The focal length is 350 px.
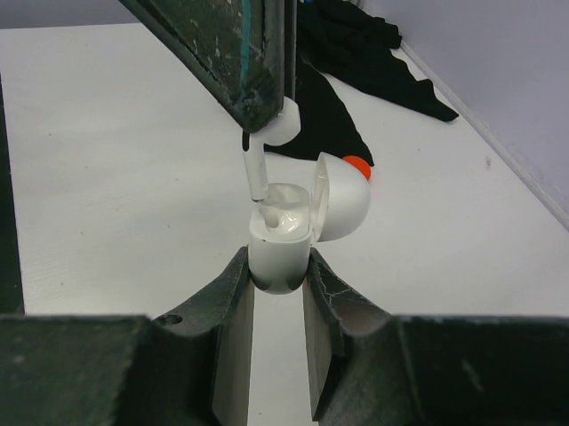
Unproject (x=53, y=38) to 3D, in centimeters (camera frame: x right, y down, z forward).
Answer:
(-35.7, -27.2, 53.2)

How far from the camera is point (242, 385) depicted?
95 mm

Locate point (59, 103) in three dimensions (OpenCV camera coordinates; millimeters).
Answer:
(-305, -150, 466)

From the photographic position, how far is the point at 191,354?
46mm

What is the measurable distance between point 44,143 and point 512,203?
0.67 m

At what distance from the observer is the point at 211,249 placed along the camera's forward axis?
395mm

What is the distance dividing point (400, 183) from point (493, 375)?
1.667ft

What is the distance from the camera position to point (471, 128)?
0.62 metres

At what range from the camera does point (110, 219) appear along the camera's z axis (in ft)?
1.28

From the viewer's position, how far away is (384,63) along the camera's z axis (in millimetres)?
649

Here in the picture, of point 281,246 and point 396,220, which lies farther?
point 396,220

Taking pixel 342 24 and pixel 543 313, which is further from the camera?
pixel 342 24

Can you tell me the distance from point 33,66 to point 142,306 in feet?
1.32

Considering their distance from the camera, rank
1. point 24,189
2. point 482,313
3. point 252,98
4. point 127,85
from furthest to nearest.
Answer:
point 127,85, point 482,313, point 24,189, point 252,98

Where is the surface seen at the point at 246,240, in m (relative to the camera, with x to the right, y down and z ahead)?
(-0.044, 0.031, 0.410)

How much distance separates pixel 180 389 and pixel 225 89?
74mm

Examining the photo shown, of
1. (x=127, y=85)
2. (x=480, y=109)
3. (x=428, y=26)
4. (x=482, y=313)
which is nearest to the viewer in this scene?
(x=482, y=313)

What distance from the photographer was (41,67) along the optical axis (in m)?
0.49

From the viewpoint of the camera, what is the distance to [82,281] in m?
0.35

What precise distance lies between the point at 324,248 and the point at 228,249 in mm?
117

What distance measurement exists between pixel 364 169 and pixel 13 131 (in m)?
0.46

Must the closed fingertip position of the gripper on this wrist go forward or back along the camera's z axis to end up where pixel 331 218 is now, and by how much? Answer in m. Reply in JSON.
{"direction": "back", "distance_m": 0.042}

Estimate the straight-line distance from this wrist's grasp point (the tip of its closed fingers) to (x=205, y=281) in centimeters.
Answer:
24.6

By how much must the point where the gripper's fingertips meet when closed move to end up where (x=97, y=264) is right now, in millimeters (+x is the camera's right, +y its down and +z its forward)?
(-194, 37, 212)

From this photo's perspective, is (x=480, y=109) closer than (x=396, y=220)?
No

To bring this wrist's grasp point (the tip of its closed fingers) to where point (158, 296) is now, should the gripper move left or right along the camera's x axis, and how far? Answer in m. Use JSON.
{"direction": "left", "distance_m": 0.127}

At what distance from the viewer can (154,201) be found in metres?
0.41
